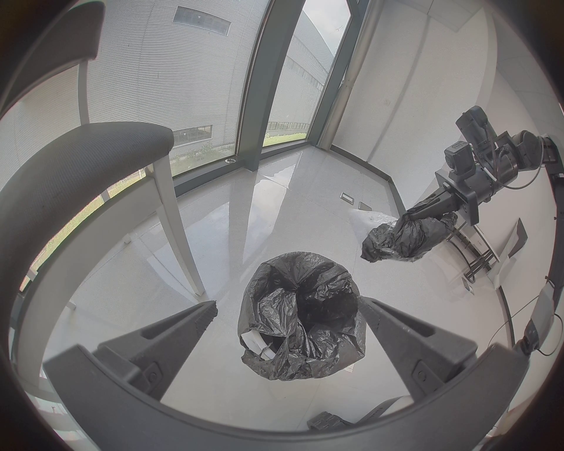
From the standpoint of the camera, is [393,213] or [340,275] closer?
[340,275]

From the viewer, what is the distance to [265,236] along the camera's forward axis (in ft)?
2.12

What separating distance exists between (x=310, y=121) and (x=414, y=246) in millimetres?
2246

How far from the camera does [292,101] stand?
1.19 meters

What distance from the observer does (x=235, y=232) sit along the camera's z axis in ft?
2.02

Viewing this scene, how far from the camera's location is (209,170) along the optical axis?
0.77 m

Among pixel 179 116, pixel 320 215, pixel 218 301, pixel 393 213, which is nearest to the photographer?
pixel 218 301

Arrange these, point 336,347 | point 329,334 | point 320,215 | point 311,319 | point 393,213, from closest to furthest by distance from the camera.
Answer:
point 336,347 < point 329,334 < point 311,319 < point 320,215 < point 393,213

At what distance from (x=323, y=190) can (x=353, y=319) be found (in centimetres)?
99.4

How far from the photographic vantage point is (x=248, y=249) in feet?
1.90

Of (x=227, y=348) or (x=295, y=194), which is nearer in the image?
(x=227, y=348)

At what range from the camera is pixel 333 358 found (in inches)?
7.13

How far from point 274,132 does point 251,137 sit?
0.52m

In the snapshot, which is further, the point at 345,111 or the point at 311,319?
the point at 345,111

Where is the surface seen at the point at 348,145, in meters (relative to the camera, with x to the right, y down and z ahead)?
(1.046, -1.265, 2.090)

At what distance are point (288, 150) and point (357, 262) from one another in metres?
1.34

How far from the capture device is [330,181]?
4.213 feet

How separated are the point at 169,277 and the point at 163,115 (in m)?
0.63

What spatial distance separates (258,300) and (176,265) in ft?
1.24

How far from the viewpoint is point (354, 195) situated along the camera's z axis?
1.23 m

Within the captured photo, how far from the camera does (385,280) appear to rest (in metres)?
0.65

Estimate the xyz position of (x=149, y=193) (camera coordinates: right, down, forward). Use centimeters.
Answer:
(-15.3, -3.9, 14.0)

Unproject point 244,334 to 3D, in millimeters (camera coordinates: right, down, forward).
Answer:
(-58, 170, 204)
